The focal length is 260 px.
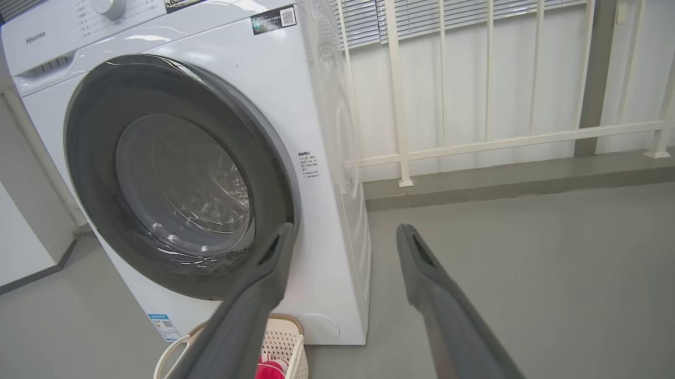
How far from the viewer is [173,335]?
2.531 feet

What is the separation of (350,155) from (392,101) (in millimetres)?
825

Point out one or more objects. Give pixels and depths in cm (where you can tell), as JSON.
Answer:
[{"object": "white railing", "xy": [501, 142], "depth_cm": 129.4}, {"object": "white panel", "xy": [21, 248]}]

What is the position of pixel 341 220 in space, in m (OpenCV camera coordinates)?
(0.015, 0.018, 0.521)

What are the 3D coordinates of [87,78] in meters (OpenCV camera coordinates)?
(-0.421, -0.231, 0.425)

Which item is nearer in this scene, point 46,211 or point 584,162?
point 584,162

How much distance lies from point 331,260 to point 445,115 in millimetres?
1171

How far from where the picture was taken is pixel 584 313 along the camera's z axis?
24.81 inches

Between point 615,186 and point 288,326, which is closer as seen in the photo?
point 288,326

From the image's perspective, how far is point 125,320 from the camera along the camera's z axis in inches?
37.99

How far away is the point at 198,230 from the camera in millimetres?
646

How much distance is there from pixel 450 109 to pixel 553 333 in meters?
1.120

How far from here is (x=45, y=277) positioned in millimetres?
1490

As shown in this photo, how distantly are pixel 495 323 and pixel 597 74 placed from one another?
1312mm

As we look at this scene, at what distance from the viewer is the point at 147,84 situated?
41.2 centimetres

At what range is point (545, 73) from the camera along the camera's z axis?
1.190 metres

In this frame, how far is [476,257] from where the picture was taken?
3.008ft

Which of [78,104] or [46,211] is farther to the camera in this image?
[46,211]
